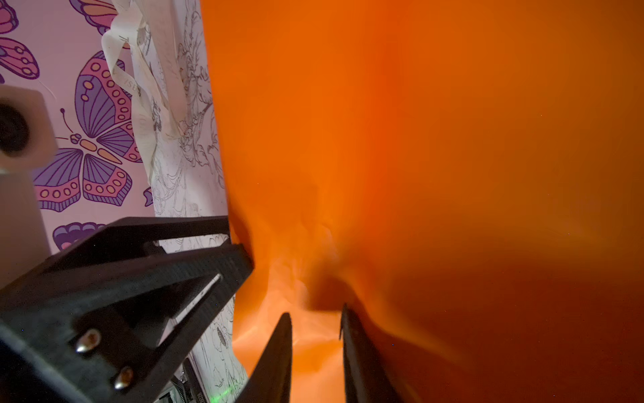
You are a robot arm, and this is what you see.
Horizontal alignment with the orange paper sheet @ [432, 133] requires moving which way, left or right?
(1) right
(2) left
=> 1
The orange paper sheet: does the gripper go up or down in its camera picture to point straight at it?
(1) down
(2) up
=> 2
So how far away from us is the orange paper sheet in this picture?
(1) 28 cm
(2) 9 cm
(3) 5 cm
(4) 16 cm
=> 3
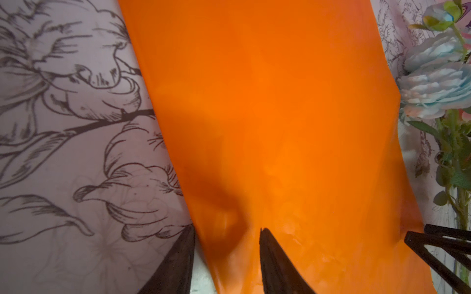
Horizontal alignment with the orange paper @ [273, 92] requires moving which way, left or right?
(1) left
(2) right
=> 2
The orange paper: does the gripper go up or down in its camera picture to point straight at it?
(1) up
(2) down
=> 1
So how far away from us is the orange paper in this picture?
(1) 7 cm
(2) 12 cm
=> 2
